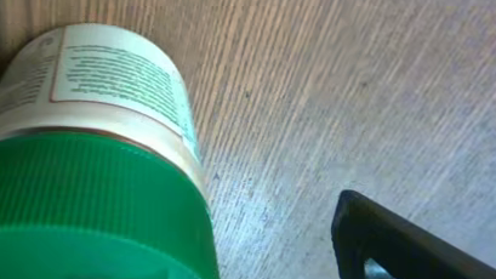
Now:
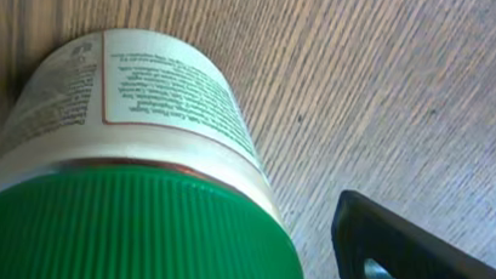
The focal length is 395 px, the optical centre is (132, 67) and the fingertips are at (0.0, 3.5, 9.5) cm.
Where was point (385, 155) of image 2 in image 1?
[326, 125]
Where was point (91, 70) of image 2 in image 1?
[49, 60]
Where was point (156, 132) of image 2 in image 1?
[90, 107]
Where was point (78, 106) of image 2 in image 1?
[33, 89]
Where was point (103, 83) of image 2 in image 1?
[56, 70]
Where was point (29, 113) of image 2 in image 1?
out of view
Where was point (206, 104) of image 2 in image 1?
[140, 85]
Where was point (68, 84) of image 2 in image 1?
[29, 72]
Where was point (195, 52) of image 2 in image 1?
[145, 42]
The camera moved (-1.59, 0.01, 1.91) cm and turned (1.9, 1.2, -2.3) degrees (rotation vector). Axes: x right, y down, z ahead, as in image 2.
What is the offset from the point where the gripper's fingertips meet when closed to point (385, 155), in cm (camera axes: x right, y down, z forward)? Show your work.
Same point in image 1: (326, 125)
Lens distortion: small
Corrected for the turn = (326, 125) rotated by (-1.9, -1.2, 2.3) degrees = (314, 145)
Parallax in x = 314 - 385 = -71 px
Pixels from centre = 314 - 132 = 182 px
Depth = (focal length * move right - pixels from centre * move ahead) / parallax = (395 * (-1.59) - 182 * 1.91) / (-71) = (-628.05 - 347.62) / (-71) = -975.67 / (-71) = 13.7 cm
Right of the camera = (x - centre x) * depth / focal length = (385 - 132) * 13.7 / 395 = 8.8 cm
Down from the camera = (y - centre y) * depth / focal length = (155 - 67) * 13.7 / 395 = 3.1 cm
From the fingertips = (right, down, depth) - fingertips = (8.8, 3.1, 13.7) - (0.0, 3.5, 9.5) = (8.8, -0.4, 4.2) cm
Is that point where the fingertips would close? no
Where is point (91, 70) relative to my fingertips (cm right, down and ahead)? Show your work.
Same point in image 1: (49, 60)
Lens distortion: small
Corrected for the turn = (49, 60) rotated by (-1.9, -1.2, 2.3) degrees = (40, 70)
Parallax in x = 40 - 91 = -51 px
Pixels from centre = 40 - 132 = -92 px
Depth = (focal length * move right - pixels from centre * move ahead) / parallax = (395 * (-1.59) - (-92) * 1.91) / (-51) = (-628.05 - (-175.72)) / (-51) = -452.33 / (-51) = 8.9 cm
Right of the camera = (x - centre x) * depth / focal length = (91 - 132) * 8.9 / 395 = -0.9 cm
Down from the camera = (y - centre y) * depth / focal length = (70 - 67) * 8.9 / 395 = 0.1 cm
From the fingertips = (right, down, depth) - fingertips = (-0.9, 0.1, 8.9) - (0.0, 3.5, 9.5) = (-0.9, -3.4, -0.6) cm
Is that point where the fingertips would close? no
